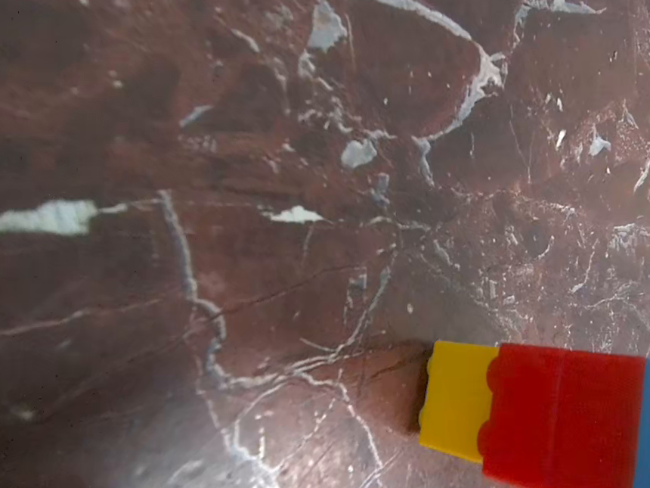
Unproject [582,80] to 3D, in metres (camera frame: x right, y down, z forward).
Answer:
(0.125, -0.076, 0.234)

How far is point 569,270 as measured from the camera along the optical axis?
22.2cm

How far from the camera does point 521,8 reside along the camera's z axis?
20.6cm

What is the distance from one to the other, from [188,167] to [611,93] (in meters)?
0.229

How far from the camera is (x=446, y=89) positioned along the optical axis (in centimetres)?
17.8

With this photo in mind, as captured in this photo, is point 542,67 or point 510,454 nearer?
point 510,454

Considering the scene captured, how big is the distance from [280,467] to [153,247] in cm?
6.0

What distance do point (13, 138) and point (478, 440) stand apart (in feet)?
0.379

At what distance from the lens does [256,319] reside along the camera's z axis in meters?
0.135

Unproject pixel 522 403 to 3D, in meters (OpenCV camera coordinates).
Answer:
(0.048, 0.037, 0.115)

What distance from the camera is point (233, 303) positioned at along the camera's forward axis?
0.434 ft

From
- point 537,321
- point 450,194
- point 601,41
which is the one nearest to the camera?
point 450,194

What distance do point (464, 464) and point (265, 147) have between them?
12.2 centimetres

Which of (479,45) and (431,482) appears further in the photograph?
(479,45)

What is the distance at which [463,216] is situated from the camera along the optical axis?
0.591 feet

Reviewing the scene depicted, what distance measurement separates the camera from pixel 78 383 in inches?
4.50

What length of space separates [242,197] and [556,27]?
170 millimetres

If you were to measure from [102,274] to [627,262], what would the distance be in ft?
0.846

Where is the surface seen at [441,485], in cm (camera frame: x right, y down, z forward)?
(4.0, 7.9, 16.8)

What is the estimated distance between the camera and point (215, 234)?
131mm

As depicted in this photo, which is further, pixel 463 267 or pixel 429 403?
pixel 463 267

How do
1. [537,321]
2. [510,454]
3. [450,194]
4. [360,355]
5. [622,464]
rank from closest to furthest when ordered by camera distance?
1. [622,464]
2. [510,454]
3. [360,355]
4. [450,194]
5. [537,321]

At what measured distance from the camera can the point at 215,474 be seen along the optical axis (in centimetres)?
12.7
